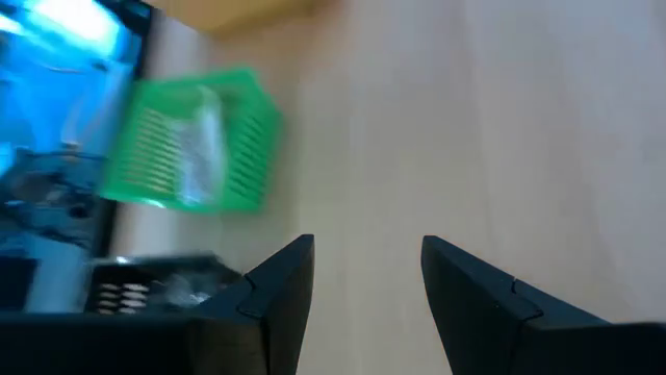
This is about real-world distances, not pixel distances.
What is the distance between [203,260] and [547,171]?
0.217m

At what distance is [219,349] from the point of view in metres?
0.041

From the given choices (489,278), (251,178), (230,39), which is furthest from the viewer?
(230,39)

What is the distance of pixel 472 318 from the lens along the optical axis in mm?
74

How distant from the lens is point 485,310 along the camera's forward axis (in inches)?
2.70

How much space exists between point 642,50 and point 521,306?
20.5cm

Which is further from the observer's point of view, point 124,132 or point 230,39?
point 230,39

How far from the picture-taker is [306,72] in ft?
0.990

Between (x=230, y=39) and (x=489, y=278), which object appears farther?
(x=230, y=39)

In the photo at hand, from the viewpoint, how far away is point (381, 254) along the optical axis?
0.221 metres

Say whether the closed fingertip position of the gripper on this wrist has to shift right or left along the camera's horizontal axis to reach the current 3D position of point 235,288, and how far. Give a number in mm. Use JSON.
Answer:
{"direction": "left", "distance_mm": 31}

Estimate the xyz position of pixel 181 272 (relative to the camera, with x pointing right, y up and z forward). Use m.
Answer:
(-0.109, -0.057, 0.237)

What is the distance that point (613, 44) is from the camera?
190 millimetres

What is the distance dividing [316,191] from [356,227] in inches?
1.80

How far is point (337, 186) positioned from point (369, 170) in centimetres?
2.7

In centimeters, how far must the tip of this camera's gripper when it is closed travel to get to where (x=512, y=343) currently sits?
5.5

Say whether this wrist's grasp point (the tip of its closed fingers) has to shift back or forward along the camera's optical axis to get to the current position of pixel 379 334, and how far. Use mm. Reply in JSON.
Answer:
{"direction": "forward", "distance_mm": 98}

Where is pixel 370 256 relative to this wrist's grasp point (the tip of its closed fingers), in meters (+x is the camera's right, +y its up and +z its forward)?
(0.013, -0.025, 0.115)

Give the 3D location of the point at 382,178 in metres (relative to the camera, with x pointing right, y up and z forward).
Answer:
(0.032, 0.009, 0.236)

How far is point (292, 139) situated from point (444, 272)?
219mm

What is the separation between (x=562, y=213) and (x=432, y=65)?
13.1 cm

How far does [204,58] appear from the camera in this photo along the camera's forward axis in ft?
1.267

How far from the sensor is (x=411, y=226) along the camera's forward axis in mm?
217

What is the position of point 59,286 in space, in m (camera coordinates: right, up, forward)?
(-0.313, -0.108, 0.377)

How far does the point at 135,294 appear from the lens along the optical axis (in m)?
0.296

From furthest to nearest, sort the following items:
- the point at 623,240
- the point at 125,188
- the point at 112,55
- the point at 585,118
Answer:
1. the point at 112,55
2. the point at 125,188
3. the point at 585,118
4. the point at 623,240

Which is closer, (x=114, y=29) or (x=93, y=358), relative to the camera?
(x=93, y=358)
